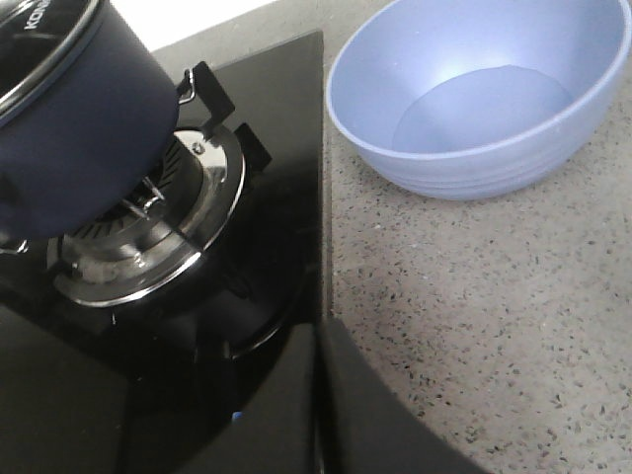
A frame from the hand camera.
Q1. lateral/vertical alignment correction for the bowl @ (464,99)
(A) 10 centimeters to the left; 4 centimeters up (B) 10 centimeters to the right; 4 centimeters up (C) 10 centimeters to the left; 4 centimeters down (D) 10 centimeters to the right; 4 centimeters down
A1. B

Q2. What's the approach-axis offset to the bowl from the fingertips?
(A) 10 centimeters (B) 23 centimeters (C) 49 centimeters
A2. B

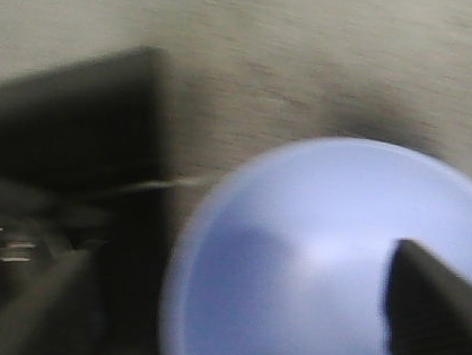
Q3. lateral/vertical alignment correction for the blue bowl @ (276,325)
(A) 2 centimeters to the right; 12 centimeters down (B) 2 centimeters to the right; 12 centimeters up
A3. A

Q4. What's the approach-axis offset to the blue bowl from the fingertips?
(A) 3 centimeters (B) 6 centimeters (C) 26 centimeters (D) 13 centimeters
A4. D

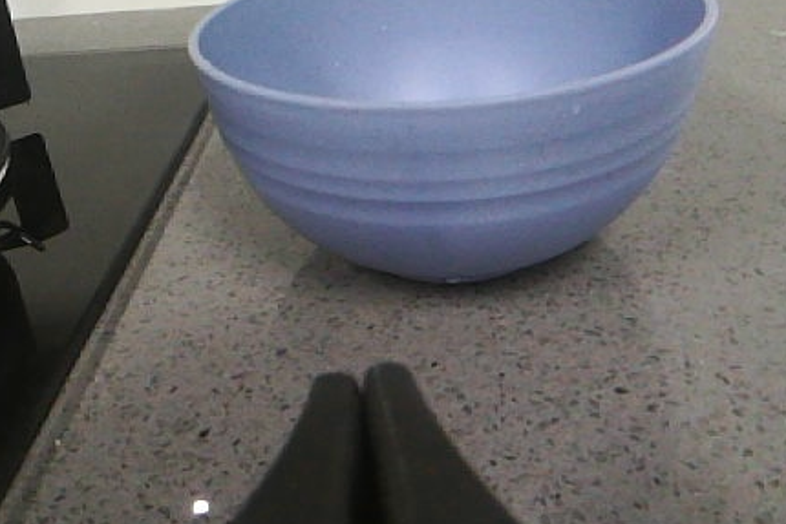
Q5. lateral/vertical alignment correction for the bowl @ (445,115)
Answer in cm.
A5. 2 centimeters to the right; 2 centimeters up

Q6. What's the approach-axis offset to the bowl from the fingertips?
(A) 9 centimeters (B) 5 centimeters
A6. A

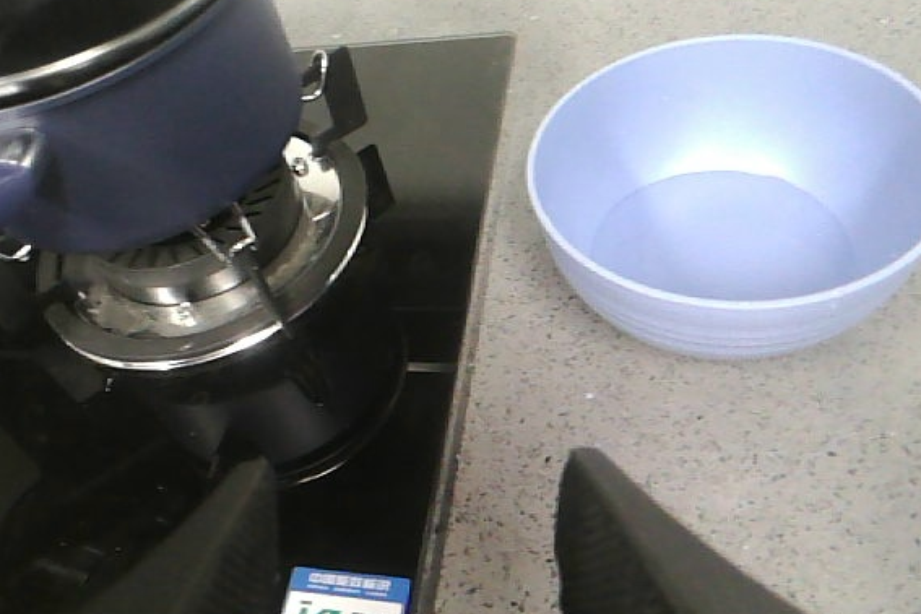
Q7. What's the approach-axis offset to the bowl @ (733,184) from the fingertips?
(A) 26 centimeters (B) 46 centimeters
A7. A

